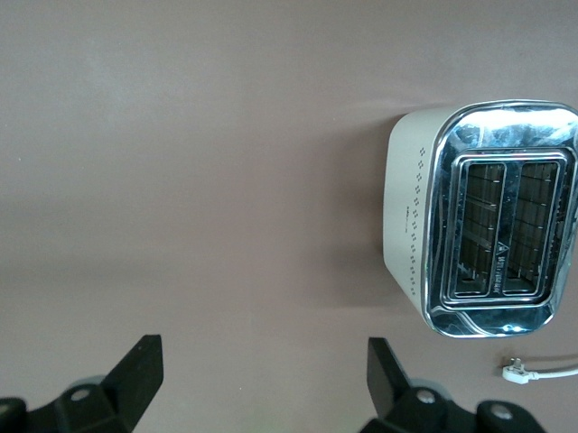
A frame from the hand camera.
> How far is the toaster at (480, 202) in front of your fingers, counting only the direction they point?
Approximately 0.20m
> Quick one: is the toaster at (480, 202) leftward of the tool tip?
No
